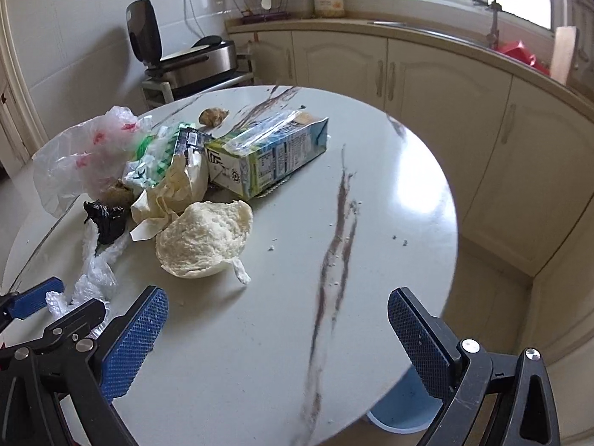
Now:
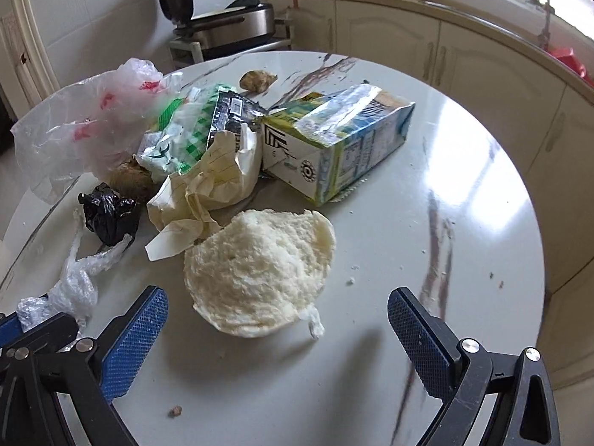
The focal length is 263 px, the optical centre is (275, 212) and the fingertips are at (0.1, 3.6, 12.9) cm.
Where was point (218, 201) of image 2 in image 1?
[176, 200]
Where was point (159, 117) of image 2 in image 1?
[136, 150]
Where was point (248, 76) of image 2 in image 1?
[205, 113]
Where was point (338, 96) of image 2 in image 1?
[263, 122]
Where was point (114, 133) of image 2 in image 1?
[104, 163]
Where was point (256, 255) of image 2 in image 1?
[197, 227]
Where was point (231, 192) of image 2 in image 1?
[184, 193]
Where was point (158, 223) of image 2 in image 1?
[138, 220]
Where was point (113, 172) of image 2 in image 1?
[104, 192]
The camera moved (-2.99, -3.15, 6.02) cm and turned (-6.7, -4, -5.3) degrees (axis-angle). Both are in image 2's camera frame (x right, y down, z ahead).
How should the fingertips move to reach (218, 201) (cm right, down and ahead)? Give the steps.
Same point in image 1: (176, 200)
Lens distortion: small
With the camera's turn undone = (176, 200) rotated by (6.7, 4, 5.3) degrees = (198, 161)
Disparity in y = 161 - 201 = -40 px
Pixels from centre = 161 - 212 = -51 px
Depth = (focal length * move down - pixels from centre * move ahead) / disparity = (263 * (-3.15) - (-51) * 6.02) / (-40) = (-828.45 - (-307.02)) / (-40) = -521.43 / (-40) = 13.0 cm
Right of the camera = (x - centre x) * depth / focal length = (218 - 275) * 13.0 / 263 = -2.8 cm
Down from the camera = (y - centre y) * depth / focal length = (201 - 212) * 13.0 / 263 = -0.5 cm
From the fingertips = (right, down, depth) - fingertips = (-2.8, -0.5, 13.0) - (0.1, 3.6, 12.9) = (-2.9, -4.1, 0.1) cm
Is that point where the fingertips would close? no
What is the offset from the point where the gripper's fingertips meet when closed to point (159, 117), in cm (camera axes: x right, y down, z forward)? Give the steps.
Same point in image 1: (136, 150)
Lens distortion: too large to triangulate
Depth by eye ~ 18.1 cm
Right of the camera ~ -9.1 cm
Down from the camera ~ -7.4 cm
From the fingertips = (right, down, depth) - fingertips = (-9.1, -7.4, 18.1) - (0.1, 3.6, 12.9) = (-9.2, -11.0, 5.2) cm
Is that point where the fingertips would close? no
